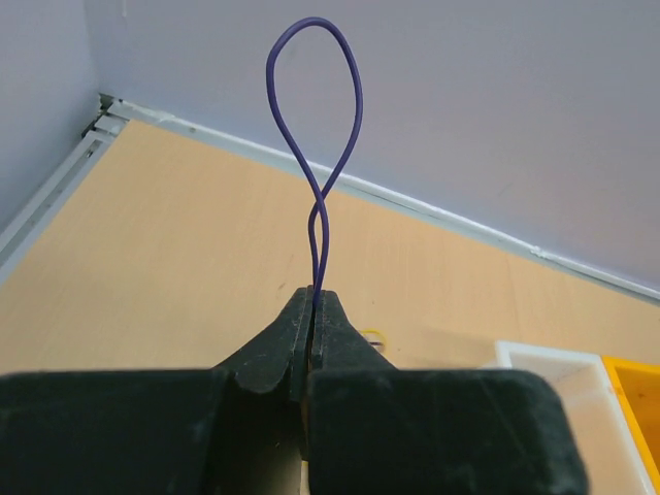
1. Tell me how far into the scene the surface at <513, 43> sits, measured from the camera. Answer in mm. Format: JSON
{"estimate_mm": 374}
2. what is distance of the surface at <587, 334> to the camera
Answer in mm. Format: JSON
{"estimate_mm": 508}
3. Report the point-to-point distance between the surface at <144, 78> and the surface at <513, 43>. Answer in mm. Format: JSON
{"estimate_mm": 399}
